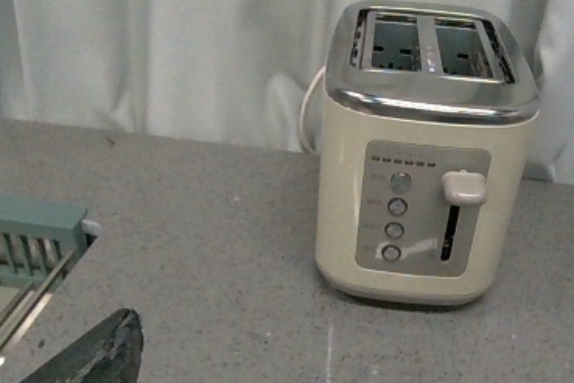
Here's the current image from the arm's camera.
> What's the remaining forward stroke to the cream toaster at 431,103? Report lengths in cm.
30.4 centimetres
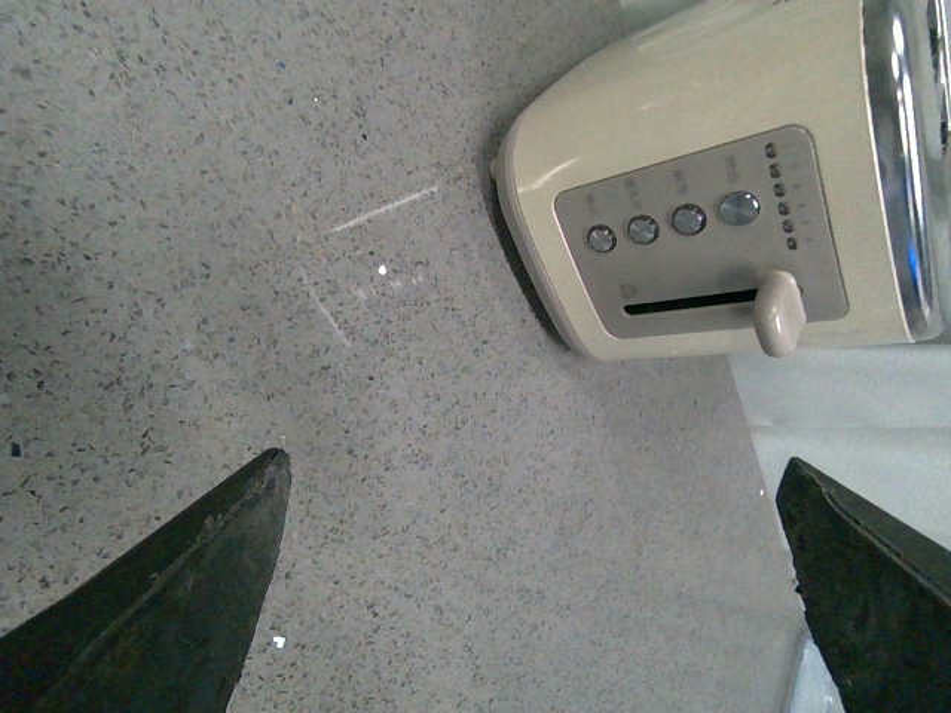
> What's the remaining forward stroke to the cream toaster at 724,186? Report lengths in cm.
15.2 centimetres
